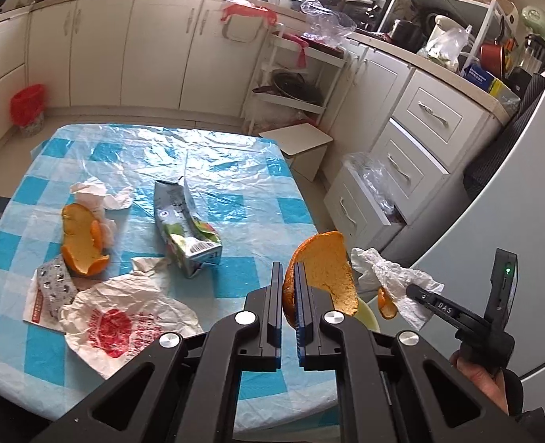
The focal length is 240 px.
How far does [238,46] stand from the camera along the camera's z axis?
99.6 centimetres

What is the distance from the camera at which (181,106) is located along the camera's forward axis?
1.195 metres

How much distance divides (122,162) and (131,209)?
111 millimetres

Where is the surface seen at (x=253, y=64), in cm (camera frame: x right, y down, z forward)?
(-10.8, -81.6, 109.1)

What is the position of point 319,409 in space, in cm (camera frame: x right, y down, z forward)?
(4.4, 19.0, 18.8)

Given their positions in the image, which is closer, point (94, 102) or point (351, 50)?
point (351, 50)

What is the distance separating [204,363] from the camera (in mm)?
57

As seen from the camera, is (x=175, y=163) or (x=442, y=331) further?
(x=442, y=331)

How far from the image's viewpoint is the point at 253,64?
3.566 feet

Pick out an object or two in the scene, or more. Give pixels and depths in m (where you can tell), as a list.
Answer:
- blue-checked table [246, 204]: 0.364 m
- red bin [28, 107]
- tissue [95, 196]: 0.228 m
- flattened carton [187, 228]: 0.257 m

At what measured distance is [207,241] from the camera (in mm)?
250

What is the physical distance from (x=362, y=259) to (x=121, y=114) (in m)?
1.426

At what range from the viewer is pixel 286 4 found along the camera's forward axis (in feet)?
3.612

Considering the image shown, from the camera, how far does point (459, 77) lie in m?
0.449

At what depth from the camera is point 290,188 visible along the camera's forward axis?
420mm

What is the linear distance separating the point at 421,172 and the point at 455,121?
19.8 centimetres

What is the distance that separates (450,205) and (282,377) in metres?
0.733

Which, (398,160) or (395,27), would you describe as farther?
(395,27)
